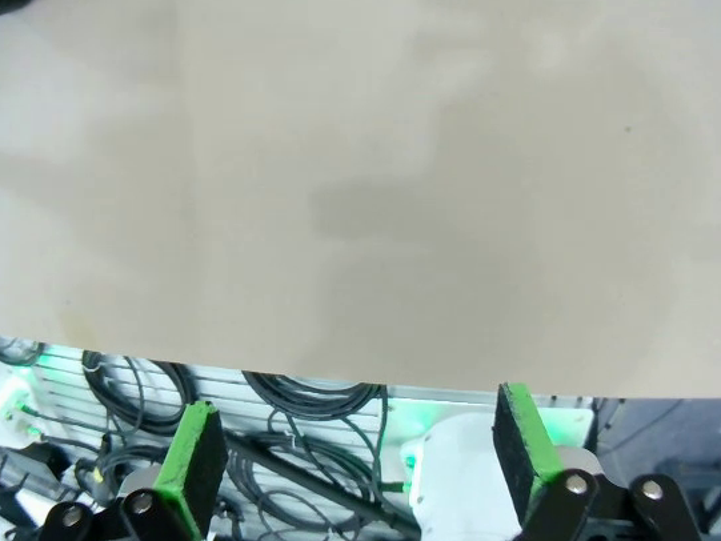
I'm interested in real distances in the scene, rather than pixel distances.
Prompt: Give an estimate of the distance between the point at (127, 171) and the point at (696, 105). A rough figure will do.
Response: Approximately 34 centimeters.

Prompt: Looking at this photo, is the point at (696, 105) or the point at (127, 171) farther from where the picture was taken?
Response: The point at (127, 171).

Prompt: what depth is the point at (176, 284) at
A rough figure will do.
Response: Approximately 33 centimeters.

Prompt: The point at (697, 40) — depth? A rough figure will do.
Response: Approximately 18 centimeters.

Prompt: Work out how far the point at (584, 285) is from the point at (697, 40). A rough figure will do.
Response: Approximately 16 centimeters.

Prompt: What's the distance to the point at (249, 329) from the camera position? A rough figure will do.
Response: Approximately 33 centimeters.

